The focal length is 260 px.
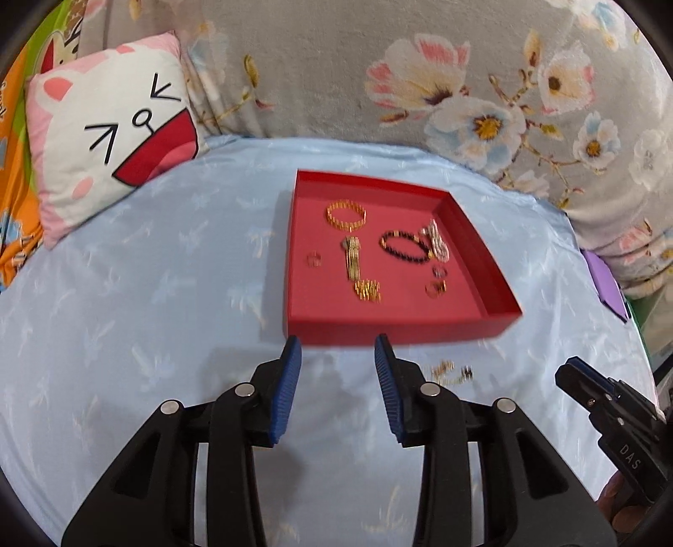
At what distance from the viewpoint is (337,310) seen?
0.837ft

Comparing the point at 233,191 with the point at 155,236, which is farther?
the point at 233,191

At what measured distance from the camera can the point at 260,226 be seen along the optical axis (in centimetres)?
32.2

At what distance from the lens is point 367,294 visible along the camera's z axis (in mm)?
273

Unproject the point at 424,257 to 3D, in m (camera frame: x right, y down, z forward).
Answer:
(0.114, -0.020, 0.324)

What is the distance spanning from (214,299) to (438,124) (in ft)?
1.638

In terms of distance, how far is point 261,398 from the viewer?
0.243ft

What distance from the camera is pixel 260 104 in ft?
1.388

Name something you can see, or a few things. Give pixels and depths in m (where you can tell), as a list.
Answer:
- cat pillow (114,139)
- gold watch (352,261): 0.299 m
- blue bed sheet (147,294): 0.220 m
- red tray (400,328): 0.207 m
- flowery blanket (337,71): 0.364 m
- dark bead bracelet (406,247)

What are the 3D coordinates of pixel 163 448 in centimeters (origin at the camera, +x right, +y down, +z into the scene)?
(-4.7, 4.7, 4.6)

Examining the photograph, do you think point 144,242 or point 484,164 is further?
point 484,164

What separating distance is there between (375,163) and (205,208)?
0.301m

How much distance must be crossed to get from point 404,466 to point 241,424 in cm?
16.9

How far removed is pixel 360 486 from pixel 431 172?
0.486 meters

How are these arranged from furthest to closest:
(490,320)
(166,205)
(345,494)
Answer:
(166,205) > (490,320) > (345,494)

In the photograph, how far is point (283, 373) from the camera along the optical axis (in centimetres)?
8.9

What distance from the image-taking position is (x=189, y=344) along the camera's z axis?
19.8cm

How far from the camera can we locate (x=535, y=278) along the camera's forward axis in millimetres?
346
